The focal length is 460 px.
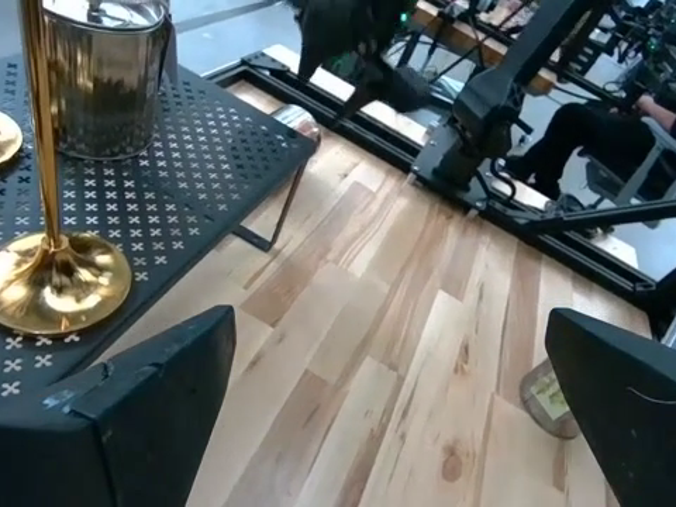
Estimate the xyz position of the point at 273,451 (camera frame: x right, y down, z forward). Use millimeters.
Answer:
(-49, 153, 352)

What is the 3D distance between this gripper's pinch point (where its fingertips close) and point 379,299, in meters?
0.400

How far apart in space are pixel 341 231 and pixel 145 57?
0.322m

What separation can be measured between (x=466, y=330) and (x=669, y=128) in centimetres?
159.6

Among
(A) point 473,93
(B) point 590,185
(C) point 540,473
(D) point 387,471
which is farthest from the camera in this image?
(B) point 590,185

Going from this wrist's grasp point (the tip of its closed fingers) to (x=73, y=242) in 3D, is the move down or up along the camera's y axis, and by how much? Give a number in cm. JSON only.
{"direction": "up", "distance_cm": 2.5}

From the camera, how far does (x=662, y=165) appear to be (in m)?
1.666

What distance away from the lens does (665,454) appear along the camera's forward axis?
0.070 m

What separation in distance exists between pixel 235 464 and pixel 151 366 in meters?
0.297

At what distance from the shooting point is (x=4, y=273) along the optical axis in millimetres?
217

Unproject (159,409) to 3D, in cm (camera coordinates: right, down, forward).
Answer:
(-2.9, 2.5, 7.4)

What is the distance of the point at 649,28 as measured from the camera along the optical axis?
1.929 meters

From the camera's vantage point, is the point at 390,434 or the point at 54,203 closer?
the point at 54,203

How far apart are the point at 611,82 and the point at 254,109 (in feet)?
6.283

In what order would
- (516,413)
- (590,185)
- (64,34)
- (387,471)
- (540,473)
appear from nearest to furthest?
(64,34) < (387,471) < (540,473) < (516,413) < (590,185)

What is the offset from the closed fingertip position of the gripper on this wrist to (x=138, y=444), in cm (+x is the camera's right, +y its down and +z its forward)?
(-4.3, 0.9, -4.0)

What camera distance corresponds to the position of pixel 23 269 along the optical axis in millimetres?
219

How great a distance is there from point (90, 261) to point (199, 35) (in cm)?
246.3

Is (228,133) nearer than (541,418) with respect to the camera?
Yes

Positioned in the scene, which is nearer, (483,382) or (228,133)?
(228,133)

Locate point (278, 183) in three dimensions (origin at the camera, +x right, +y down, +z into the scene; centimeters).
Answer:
(-4.6, -5.4, 36.0)

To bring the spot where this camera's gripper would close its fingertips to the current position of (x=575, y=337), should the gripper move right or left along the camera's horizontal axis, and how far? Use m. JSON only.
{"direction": "right", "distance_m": 0.036}

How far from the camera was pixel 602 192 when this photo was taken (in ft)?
5.983

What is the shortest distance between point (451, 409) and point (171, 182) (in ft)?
1.064

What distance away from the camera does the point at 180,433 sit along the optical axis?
8.1 centimetres

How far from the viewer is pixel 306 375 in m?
0.407

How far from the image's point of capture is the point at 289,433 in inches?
14.40
